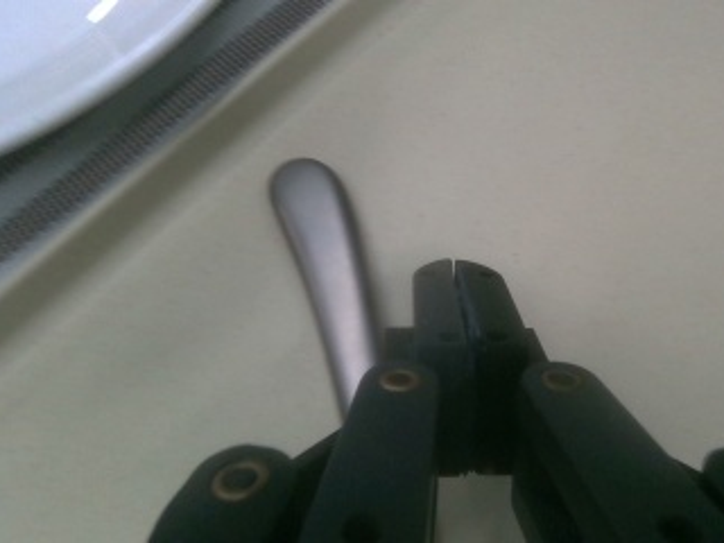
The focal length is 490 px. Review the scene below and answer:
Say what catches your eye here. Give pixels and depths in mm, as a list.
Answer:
- slim brushed-metal utensil handle [329, 277]: 119 mm

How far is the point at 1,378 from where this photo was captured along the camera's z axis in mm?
119

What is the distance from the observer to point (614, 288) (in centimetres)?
11.2

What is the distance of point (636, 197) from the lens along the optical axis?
119 mm

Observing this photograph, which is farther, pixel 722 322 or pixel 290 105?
pixel 290 105

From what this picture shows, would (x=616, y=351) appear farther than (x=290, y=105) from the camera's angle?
No

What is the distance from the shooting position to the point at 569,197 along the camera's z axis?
0.395 ft

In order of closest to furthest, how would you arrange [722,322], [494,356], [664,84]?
[494,356], [722,322], [664,84]

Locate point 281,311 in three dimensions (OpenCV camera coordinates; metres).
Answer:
(-0.019, 0.009, 0.118)

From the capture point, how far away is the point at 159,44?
0.11m

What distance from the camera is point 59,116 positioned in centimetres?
10.7

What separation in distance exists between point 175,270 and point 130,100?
0.190 feet

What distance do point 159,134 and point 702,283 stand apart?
5.80 inches

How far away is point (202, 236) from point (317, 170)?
33 millimetres

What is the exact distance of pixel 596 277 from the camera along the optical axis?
113 mm

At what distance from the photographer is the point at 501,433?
0.07 metres

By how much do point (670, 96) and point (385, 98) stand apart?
0.258ft

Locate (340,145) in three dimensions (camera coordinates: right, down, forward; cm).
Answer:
(-0.5, -3.3, 13.2)
